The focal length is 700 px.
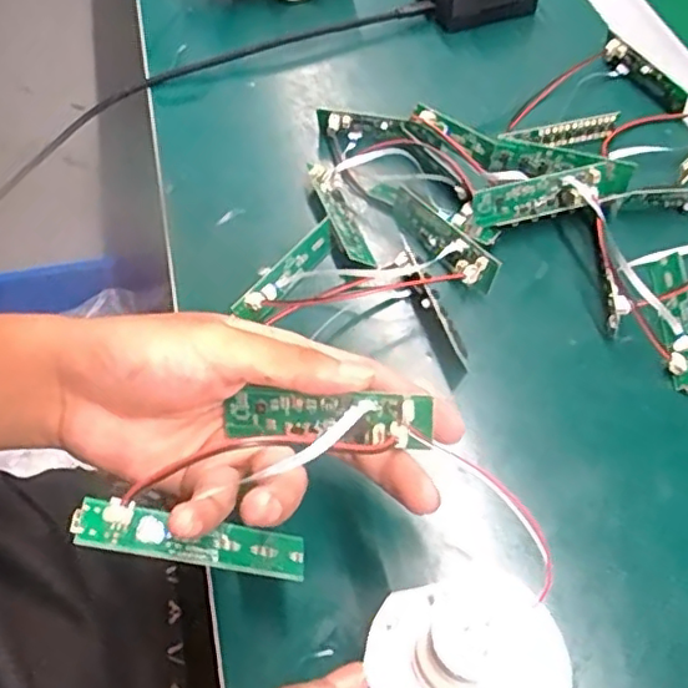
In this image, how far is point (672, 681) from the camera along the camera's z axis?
0.905 feet

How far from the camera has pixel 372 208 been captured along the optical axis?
1.421 ft

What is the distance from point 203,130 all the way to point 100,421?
0.918 ft

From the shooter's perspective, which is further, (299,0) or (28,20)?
(28,20)

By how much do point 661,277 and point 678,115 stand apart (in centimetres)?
14.3

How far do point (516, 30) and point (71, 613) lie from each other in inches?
19.39

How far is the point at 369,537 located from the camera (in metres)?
0.323

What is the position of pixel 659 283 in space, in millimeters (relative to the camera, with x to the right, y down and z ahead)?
(173, -33, 382)

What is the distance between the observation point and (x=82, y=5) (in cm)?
197.4

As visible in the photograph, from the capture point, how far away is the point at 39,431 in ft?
0.942

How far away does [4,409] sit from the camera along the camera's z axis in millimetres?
288

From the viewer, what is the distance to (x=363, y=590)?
12.11 inches

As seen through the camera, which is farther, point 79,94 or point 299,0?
point 79,94

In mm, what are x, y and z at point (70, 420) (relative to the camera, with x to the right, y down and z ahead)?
(-108, 30, 277)

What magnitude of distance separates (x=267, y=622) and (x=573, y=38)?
46.3 centimetres

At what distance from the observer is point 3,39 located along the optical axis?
1.888 m

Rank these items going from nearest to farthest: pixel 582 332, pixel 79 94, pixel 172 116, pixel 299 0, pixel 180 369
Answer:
pixel 180 369
pixel 582 332
pixel 172 116
pixel 299 0
pixel 79 94

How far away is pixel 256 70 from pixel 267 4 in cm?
9.1

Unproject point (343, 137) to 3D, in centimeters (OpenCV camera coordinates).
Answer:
(0.0, -13.8, 46.7)

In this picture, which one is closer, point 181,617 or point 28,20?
point 181,617

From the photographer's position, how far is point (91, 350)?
264 millimetres

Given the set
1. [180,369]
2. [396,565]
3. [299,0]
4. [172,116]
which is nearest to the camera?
[180,369]

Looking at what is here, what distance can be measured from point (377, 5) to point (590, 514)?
0.430 metres
